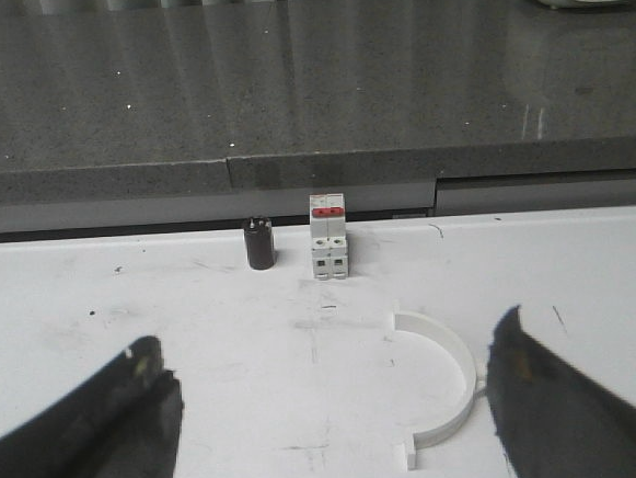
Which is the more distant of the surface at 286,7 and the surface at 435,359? The surface at 286,7
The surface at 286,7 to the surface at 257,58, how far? 274 mm
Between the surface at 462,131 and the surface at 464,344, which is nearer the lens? The surface at 464,344
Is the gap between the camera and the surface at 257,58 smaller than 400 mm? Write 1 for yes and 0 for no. 0
